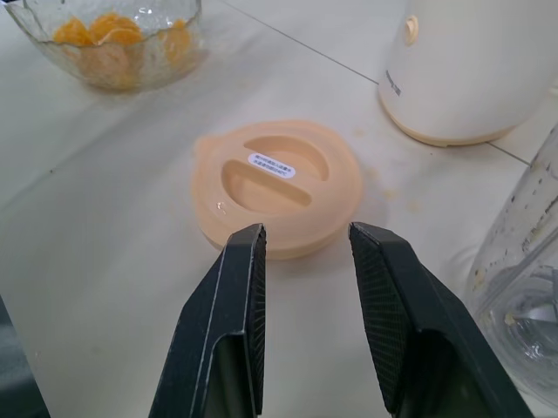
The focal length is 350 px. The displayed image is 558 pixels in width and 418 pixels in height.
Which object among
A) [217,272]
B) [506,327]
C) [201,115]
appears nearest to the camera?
[217,272]

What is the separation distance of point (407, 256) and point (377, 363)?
25 millimetres

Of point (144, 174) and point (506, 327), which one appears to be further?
point (144, 174)

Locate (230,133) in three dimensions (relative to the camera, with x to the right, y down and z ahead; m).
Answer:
(-0.040, -0.068, 0.304)

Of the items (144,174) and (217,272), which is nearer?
(217,272)

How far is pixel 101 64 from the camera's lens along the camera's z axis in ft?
1.097

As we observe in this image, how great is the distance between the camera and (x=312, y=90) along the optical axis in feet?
1.196

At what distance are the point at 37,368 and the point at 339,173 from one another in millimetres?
243

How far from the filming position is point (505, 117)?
290 millimetres

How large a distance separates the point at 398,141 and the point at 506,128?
3.64 inches

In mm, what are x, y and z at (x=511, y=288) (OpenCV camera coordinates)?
(109, 36, 157)

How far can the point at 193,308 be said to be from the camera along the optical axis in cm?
6.4

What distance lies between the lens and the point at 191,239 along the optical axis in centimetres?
25.3

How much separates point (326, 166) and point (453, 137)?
124 mm

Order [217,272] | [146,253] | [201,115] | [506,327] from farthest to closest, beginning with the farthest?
[201,115] → [146,253] → [506,327] → [217,272]

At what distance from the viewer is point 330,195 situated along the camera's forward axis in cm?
25.9

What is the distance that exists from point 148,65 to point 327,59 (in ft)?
0.657

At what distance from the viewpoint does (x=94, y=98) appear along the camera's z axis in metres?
0.366

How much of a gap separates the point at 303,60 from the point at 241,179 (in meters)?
0.208

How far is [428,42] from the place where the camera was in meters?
0.261

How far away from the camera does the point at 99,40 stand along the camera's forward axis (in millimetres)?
391

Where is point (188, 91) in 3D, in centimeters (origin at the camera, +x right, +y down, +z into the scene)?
(-9.4, -13.0, 37.0)
